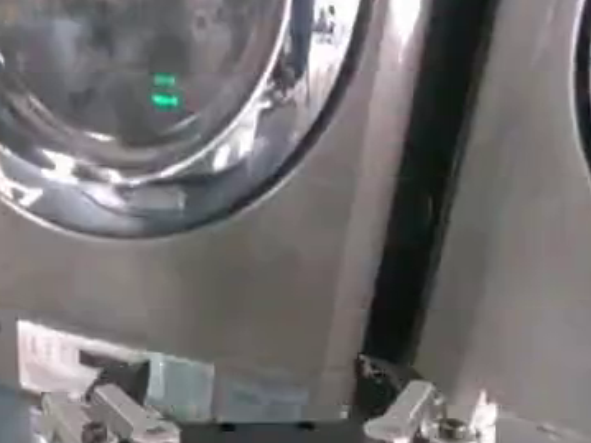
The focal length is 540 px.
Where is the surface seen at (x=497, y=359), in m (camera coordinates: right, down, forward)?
(0.231, 0.160, 0.646)

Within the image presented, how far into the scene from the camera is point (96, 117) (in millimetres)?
634

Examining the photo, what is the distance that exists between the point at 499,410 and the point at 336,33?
1.548 ft

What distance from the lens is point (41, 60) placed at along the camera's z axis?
626mm

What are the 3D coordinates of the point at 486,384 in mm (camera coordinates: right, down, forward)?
(222, 192, 654)

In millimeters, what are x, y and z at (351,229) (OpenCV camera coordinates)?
(62, 10, 638)

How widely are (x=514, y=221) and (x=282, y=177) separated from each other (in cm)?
25.4

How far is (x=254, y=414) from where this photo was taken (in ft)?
2.31

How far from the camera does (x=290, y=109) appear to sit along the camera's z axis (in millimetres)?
584

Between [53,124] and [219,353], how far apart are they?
0.36 meters

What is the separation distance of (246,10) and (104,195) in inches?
10.74

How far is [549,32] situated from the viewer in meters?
0.56

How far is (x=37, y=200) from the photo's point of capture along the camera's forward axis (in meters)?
0.65

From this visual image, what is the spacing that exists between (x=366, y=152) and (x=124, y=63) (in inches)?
11.77

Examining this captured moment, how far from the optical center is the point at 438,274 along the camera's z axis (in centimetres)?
63.8

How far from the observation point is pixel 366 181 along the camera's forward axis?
0.62m

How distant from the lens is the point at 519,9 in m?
0.55

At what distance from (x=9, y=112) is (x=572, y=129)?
0.63 m
